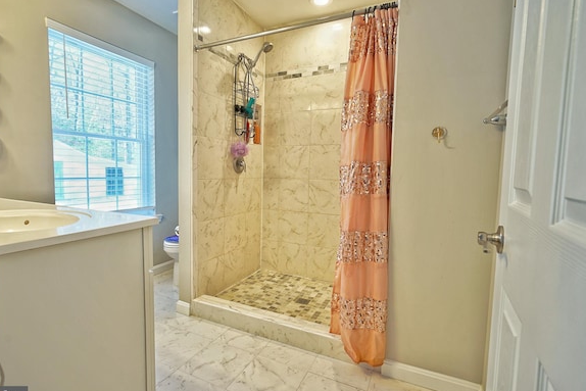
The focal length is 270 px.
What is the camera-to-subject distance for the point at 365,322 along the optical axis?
1.52m

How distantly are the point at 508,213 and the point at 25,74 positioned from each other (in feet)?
9.14

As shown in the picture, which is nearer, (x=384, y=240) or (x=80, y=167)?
(x=384, y=240)

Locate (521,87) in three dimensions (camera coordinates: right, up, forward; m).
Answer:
(0.53, 0.25, 0.64)

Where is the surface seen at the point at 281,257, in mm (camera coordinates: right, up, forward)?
(-128, -653, 2828)

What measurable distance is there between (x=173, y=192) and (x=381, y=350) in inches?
99.7

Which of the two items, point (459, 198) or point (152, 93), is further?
point (152, 93)

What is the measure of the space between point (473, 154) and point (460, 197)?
8.3 inches

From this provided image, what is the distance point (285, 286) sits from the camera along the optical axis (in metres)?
2.55

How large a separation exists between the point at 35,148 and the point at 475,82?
2.79m

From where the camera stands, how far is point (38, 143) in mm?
1895

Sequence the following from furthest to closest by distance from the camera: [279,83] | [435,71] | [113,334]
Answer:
[279,83] → [435,71] → [113,334]

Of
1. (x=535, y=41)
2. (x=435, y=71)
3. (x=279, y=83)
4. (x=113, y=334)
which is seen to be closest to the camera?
(x=535, y=41)

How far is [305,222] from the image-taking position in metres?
2.70

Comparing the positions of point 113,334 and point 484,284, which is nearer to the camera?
point 113,334

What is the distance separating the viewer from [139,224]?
3.40ft

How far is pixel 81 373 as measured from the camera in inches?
34.6

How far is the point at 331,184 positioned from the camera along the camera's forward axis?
8.43ft

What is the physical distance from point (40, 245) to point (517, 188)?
1.25 metres

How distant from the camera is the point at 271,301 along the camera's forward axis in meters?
2.24

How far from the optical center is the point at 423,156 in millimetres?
1380

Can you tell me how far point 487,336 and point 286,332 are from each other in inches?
42.9

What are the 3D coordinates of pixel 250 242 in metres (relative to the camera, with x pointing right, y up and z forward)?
(-0.44, -0.48, 2.73)
